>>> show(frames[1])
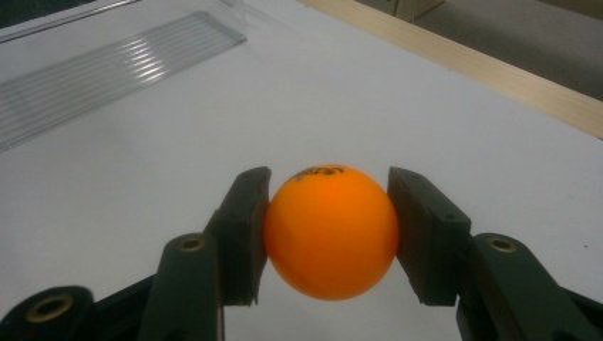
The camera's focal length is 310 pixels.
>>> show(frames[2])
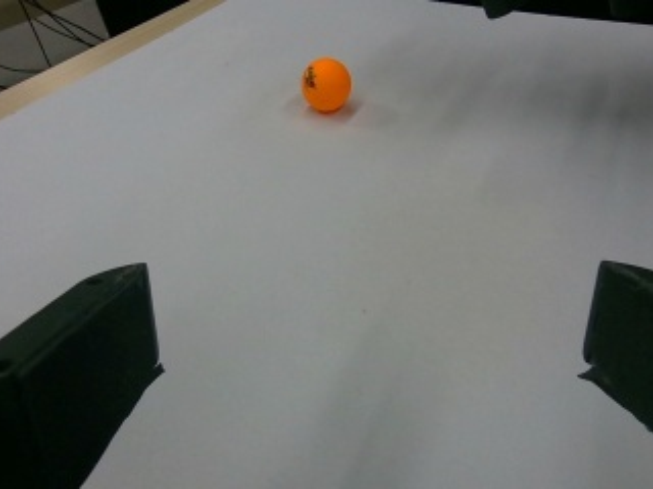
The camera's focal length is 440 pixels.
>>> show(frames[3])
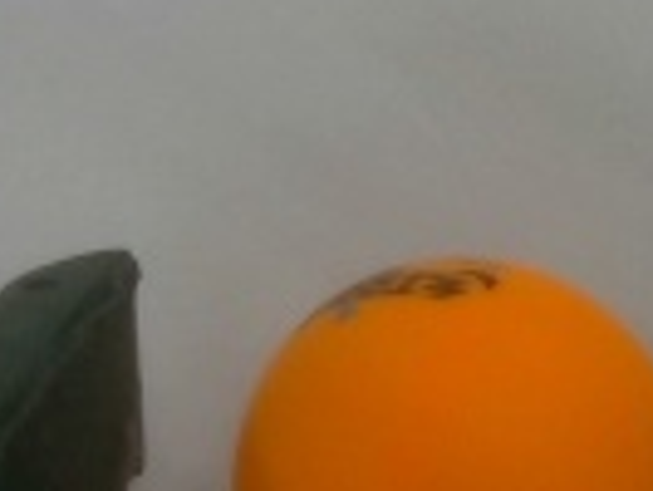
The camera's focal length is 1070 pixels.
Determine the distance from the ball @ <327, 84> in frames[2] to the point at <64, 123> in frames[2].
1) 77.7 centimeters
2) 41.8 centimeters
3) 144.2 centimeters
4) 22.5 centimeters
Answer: 4
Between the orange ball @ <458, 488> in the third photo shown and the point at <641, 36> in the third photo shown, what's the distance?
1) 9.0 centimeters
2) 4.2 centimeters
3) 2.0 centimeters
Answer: 1
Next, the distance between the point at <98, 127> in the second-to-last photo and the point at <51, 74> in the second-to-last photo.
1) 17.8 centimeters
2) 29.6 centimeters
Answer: 1
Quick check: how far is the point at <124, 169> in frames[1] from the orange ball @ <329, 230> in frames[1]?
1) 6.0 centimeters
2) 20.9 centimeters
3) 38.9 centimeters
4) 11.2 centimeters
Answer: 2
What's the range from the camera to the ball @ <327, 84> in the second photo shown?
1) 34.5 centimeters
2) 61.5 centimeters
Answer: 1
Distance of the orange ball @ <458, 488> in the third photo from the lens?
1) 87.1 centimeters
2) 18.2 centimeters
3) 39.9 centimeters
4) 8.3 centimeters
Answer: 4
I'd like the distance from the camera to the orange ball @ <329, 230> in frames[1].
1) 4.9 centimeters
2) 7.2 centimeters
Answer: 2
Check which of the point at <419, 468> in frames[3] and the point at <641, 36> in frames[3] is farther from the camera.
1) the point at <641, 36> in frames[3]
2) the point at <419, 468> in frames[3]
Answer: 1
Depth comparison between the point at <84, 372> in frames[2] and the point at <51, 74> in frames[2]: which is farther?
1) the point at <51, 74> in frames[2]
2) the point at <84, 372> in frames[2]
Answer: 1
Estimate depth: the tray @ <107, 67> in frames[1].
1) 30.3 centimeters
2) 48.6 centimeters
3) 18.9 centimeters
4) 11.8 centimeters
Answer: 1
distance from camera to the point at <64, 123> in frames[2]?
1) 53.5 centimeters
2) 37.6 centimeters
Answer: 2
